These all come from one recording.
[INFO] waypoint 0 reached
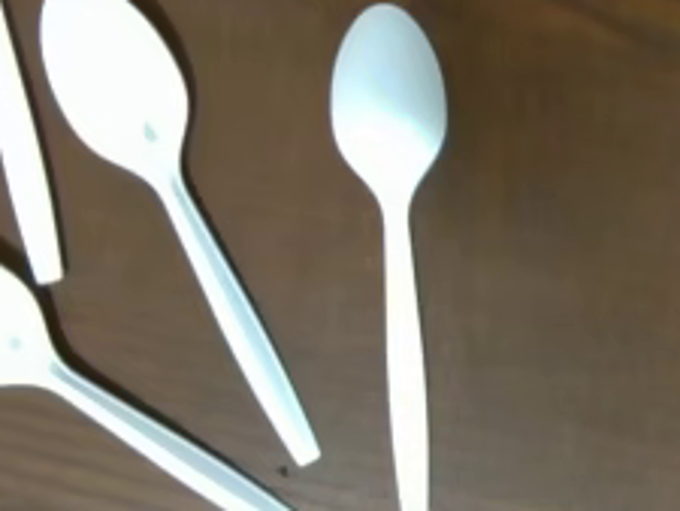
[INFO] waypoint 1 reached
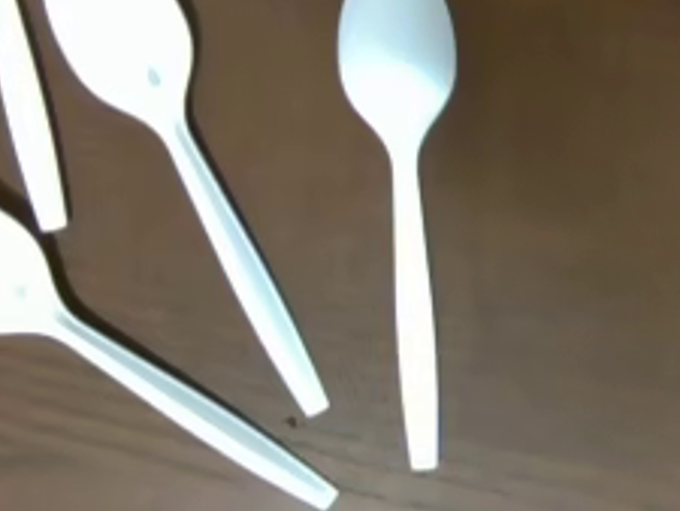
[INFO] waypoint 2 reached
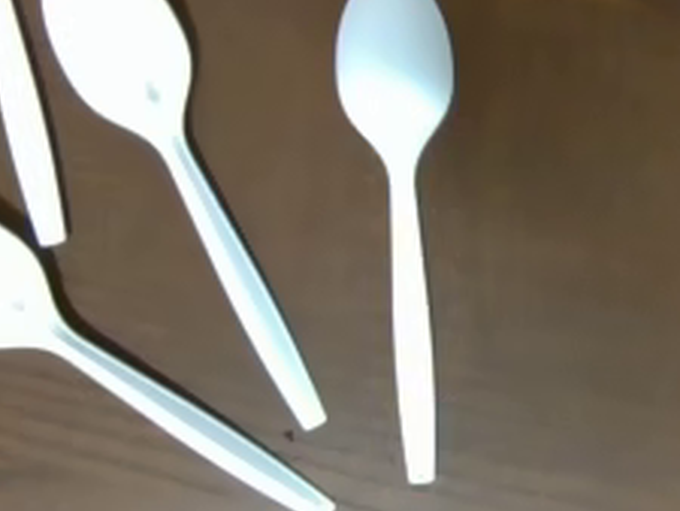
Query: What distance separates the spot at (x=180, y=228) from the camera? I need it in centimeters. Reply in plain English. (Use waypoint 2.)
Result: In camera coordinates, the spot at (x=180, y=228) has a depth of 33.3 centimetres.
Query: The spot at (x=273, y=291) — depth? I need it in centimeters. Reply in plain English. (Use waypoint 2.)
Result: Seen from the camera, the spot at (x=273, y=291) lies at a depth of 32.8 centimetres.
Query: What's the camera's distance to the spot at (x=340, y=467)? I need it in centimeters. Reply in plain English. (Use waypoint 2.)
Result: Measured from the camera, the spot at (x=340, y=467) is 32.2 centimetres away.
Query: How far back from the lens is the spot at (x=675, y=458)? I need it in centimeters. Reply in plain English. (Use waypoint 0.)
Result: Relative to the camera, the spot at (x=675, y=458) sits at a depth of 31.0 centimetres.
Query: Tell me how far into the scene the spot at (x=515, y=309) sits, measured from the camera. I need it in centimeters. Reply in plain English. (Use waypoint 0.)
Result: The camera's distance to the spot at (x=515, y=309) comes out to 32.1 centimetres.
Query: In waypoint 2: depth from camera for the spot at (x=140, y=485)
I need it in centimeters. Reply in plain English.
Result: The spot at (x=140, y=485) appears at a camera distance of 33.0 centimetres.
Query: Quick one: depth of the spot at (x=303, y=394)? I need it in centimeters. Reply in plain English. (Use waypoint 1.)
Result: The z-distance from the camera to the spot at (x=303, y=394) is 32.4 centimetres.
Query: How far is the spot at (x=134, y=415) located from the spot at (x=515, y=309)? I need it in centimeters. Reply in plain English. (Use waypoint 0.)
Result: The spot at (x=134, y=415) and the spot at (x=515, y=309) are 12.5 centimetres apart.
